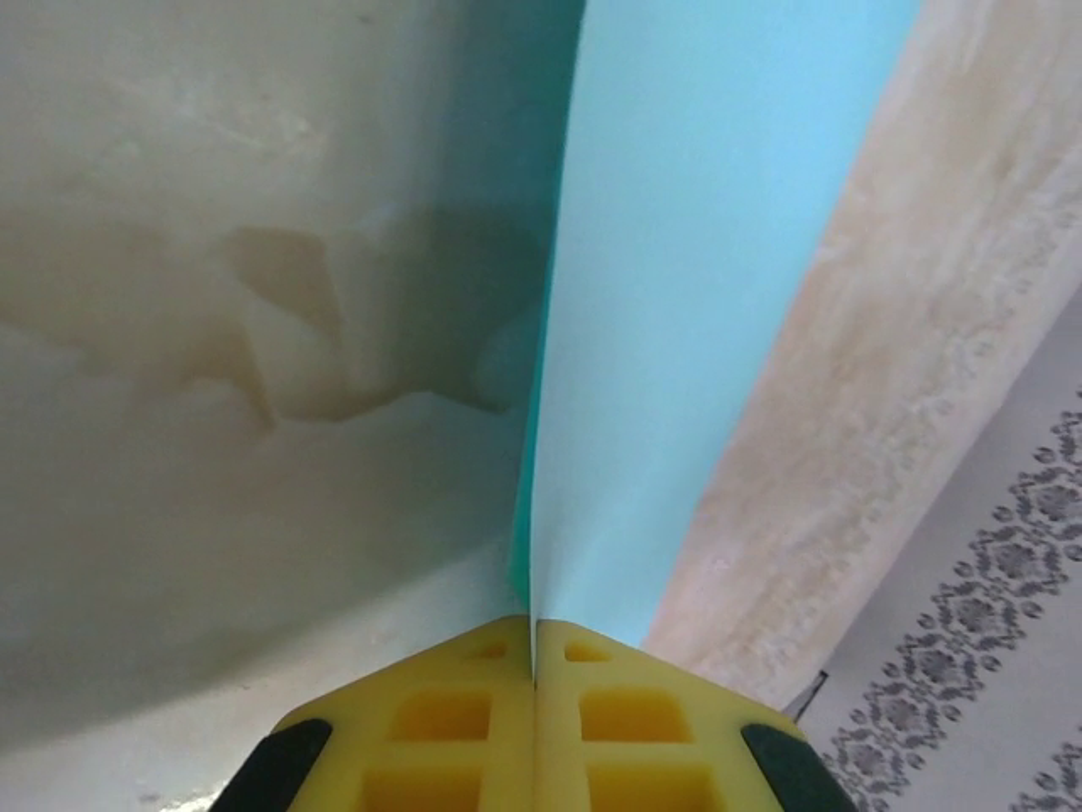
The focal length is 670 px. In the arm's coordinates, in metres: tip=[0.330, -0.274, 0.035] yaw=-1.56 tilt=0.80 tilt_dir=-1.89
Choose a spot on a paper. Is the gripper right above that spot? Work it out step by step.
Paper: at (719, 114)
Where the gripper would land: (447, 570)
Offset right in the image: about 0.055 m
Offset up in the image: about 0.058 m
Image right, in the arm's axes = (cos(yaw), sin(yaw)) = (cos(-1.56), sin(-1.56)) = (0.011, -1.000)
Image up, in the arm's axes = (-sin(yaw), cos(yaw)) = (1.000, 0.011)
Move = offset right * image right + offset up * image up = 0.055 * (0.011, -1.000) + 0.058 * (1.000, 0.011) = (0.059, -0.054) m
New position = tip + move = (0.330, -0.274) + (0.059, -0.054) = (0.389, -0.328) m
Length of the move = sqrt(0.059^2 + (-0.054)^2) = 0.080 m
Lined up (within 0.02 m)? 0.080 >= 0.02, so no
